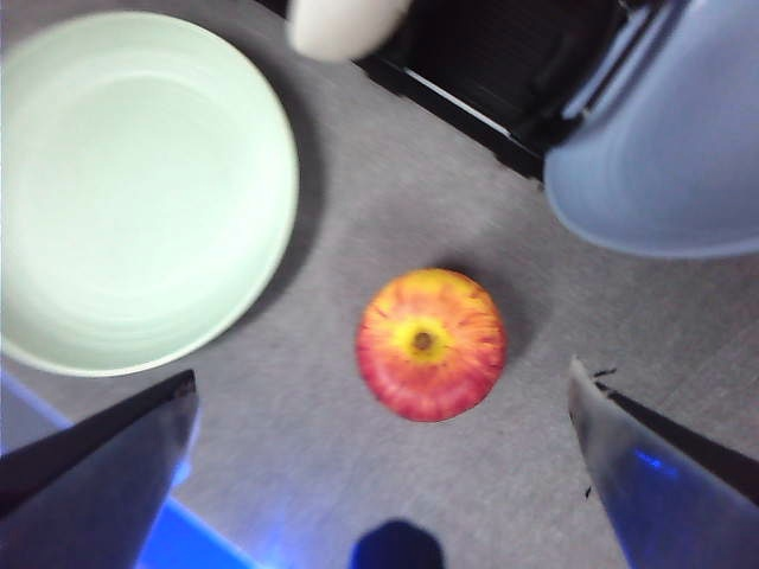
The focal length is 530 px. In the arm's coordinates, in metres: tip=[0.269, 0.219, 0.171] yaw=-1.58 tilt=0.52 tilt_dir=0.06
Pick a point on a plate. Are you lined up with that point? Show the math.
Plate: pixel (151, 159)
Spot straight below the gripper: (395, 376)
Error right in the image ~ -0.145 m
Error up in the image ~ 0.122 m
Image right, in the arm's axes = (cos(yaw), sin(yaw)) = (cos(-1.58), sin(-1.58)) = (-0.009, -1.000)
Image up, in the arm's axes = (-sin(yaw), cos(yaw)) = (1.000, -0.009)
Move = error right * image right + error up * image up = -0.145 * (-0.009, -1.000) + 0.122 * (1.000, -0.009) = (0.123, 0.144) m
Goal = tip + move = (0.269, 0.219) + (0.123, 0.144) = (0.392, 0.363) m
Distance to move = sqrt(0.123**2 + 0.144**2) = 0.189 m
Lined up (within 0.02 m)? 0.189 >= 0.02, so no
